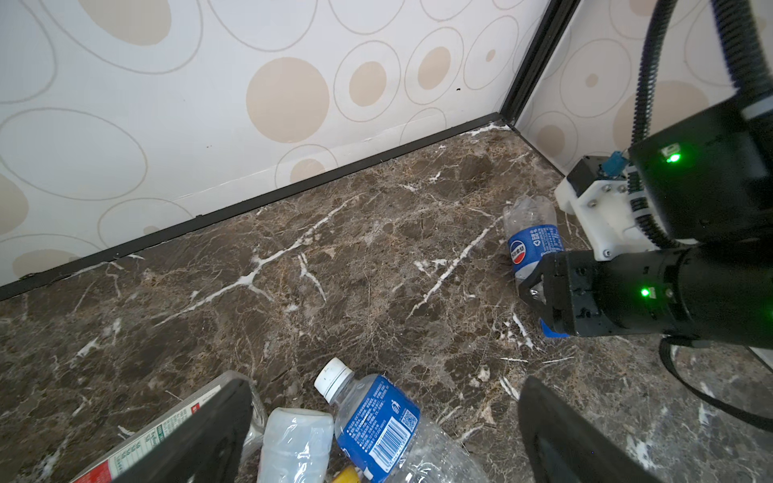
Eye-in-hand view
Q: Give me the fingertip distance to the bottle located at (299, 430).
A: approximately 16.1 cm
